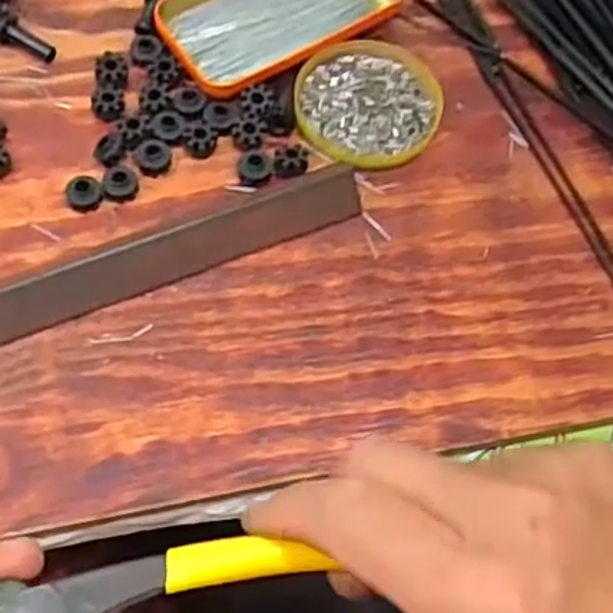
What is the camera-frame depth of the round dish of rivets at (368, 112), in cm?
48.6
